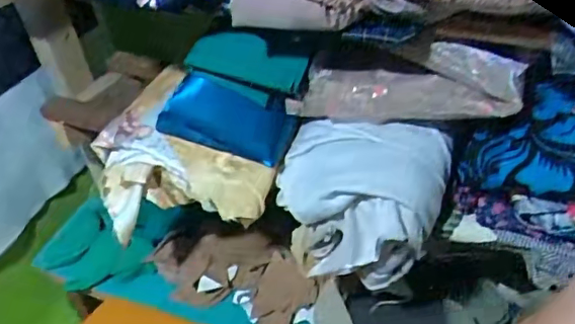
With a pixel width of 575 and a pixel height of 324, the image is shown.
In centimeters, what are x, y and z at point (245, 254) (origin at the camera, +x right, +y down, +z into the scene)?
(-7.0, 15.3, 93.8)

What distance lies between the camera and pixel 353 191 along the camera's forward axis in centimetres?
58.9

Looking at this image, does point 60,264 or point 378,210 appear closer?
point 378,210

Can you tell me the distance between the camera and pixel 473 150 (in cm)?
61.2

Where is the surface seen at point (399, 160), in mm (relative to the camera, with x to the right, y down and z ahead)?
(118, -2, 598)

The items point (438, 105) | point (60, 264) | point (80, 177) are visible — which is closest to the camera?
point (438, 105)

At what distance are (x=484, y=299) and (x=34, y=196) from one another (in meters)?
0.777

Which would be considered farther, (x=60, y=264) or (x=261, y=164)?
(x=60, y=264)

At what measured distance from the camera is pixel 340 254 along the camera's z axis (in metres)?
0.658

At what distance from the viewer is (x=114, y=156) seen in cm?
71.8

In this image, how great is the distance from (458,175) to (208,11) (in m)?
0.321

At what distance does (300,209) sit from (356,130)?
10.7 centimetres

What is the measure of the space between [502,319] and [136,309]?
51.2cm

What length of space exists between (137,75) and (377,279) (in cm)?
61.2

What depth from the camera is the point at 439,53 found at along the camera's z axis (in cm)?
55.8

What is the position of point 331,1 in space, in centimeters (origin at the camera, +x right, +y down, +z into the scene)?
(3.9, -14.4, 50.8)

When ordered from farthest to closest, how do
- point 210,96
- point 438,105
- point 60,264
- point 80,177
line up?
1. point 80,177
2. point 60,264
3. point 210,96
4. point 438,105

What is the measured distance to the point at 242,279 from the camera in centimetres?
91.3

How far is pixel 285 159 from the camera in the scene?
2.192 ft

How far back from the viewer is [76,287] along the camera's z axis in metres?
0.938

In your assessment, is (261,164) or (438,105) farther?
(261,164)

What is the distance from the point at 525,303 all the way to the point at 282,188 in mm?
405

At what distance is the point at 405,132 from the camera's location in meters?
0.607
